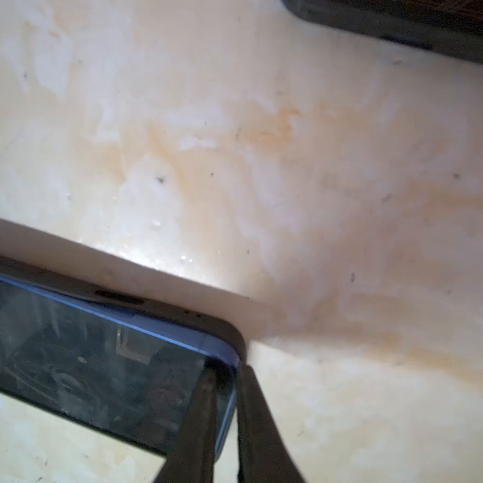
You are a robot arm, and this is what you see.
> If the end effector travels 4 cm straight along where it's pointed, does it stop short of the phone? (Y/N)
N
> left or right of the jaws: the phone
left
